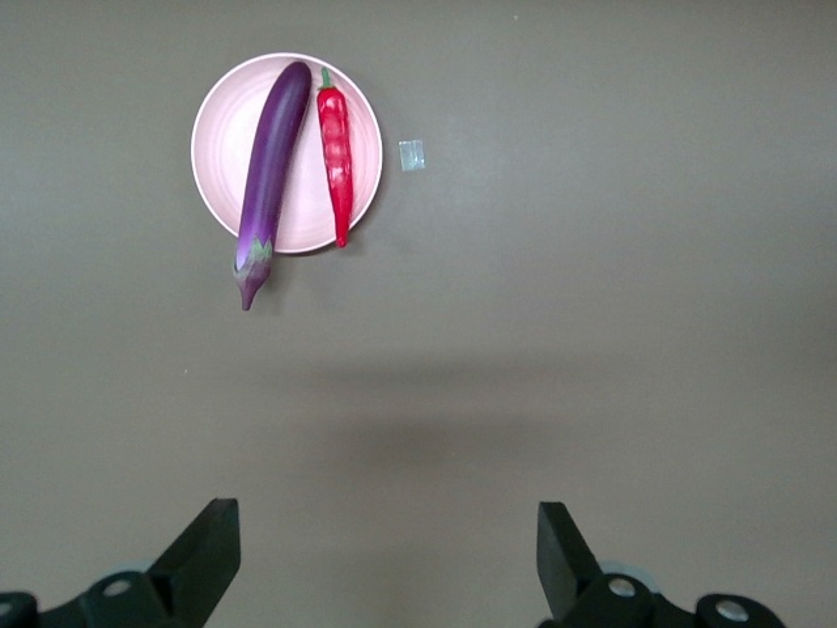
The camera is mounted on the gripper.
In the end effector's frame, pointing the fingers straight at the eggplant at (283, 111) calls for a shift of 12.7 centimetres left and 23.7 centimetres up.
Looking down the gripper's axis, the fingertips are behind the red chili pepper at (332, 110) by 35.9 centimetres.
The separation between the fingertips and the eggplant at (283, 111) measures 44.4 centimetres.
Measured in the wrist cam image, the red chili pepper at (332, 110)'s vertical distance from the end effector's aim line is 23.9 centimetres up.
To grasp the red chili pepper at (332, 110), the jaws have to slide left.
